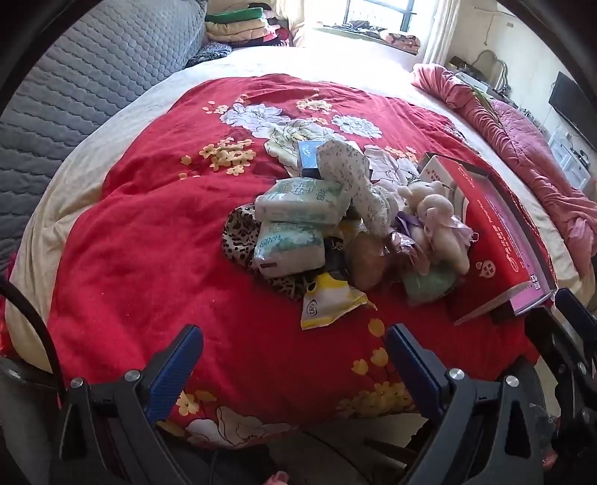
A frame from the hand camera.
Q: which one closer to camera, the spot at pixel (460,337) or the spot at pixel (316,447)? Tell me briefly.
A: I'd say the spot at pixel (460,337).
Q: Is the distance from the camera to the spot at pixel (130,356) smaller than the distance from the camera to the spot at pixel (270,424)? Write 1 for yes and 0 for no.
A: 1
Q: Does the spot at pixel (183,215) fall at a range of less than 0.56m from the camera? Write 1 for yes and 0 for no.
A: 1
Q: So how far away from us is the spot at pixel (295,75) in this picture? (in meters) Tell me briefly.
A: About 0.601m from the camera.
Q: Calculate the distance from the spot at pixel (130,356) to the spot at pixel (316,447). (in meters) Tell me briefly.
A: roughly 0.582m
